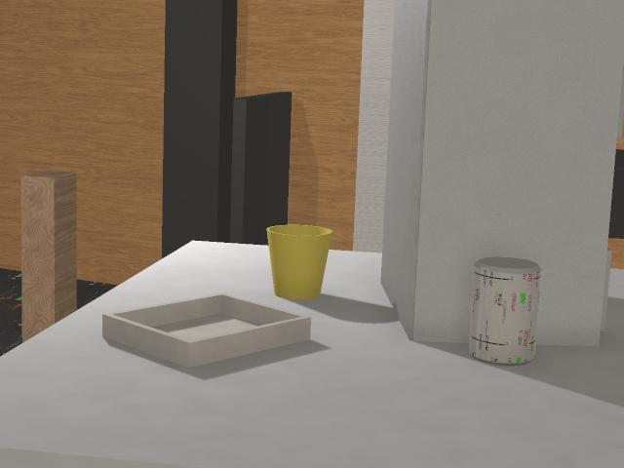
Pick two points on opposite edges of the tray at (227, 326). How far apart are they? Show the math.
True size ≈ 20.7 cm
Opposite edges: (124, 344), (297, 314)
Size in pixels = sqrt((297 - 124)^2 + (344 - 314)^2) = 176 px
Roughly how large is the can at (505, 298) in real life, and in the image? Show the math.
True size ≈ 12.1 cm
Opposite edges: (501, 365), (508, 258)
Size in pixels = sqrt((508 - 501)^2 + (365 - 258)^2) = 107 px
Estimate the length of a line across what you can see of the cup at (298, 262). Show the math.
True size ≈ 7.5 cm
Opposite edges: (271, 262), (326, 262)
Size in pixels = 326 - 271 = 55 px
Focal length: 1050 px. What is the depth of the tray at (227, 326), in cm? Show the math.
Depth = focal length * true size / size in pixels = 1050 * 20.7 / 176 = 123.5 cm
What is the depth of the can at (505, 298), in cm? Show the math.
Depth = focal length * true size / size in pixels = 1050 * 12.1 / 107 = 118.7 cm
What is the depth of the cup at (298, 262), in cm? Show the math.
Depth = focal length * true size / size in pixels = 1050 * 7.5 / 55 = 143.2 cm
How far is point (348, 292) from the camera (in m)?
1.498
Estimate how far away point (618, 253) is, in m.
3.971
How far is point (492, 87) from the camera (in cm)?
120.6
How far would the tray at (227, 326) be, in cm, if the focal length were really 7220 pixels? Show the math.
Depth = focal length * true size / size in pixels = 7220 * 20.7 / 176 = 849.2 cm
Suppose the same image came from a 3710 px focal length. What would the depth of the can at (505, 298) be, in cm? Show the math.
Depth = focal length * true size / size in pixels = 3710 * 12.1 / 107 = 419.5 cm
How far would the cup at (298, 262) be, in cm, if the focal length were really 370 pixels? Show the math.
Depth = focal length * true size / size in pixels = 370 * 7.5 / 55 = 50.5 cm
